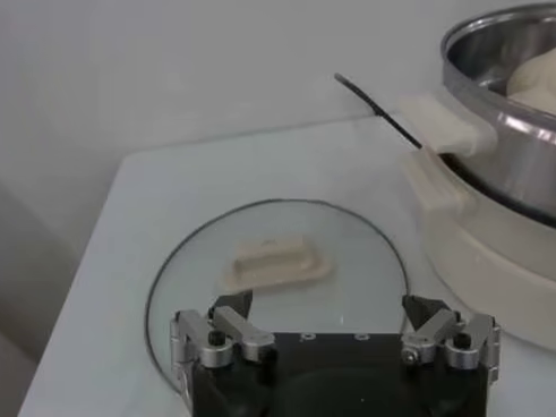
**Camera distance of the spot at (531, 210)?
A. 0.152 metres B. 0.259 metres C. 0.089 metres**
B

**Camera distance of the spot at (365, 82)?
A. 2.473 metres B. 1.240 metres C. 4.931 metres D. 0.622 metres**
D

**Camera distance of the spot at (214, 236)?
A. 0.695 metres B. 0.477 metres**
B

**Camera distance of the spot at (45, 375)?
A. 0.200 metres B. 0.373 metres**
B

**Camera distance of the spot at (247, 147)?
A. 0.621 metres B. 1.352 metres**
A

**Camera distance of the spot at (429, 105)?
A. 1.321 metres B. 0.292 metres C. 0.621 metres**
B

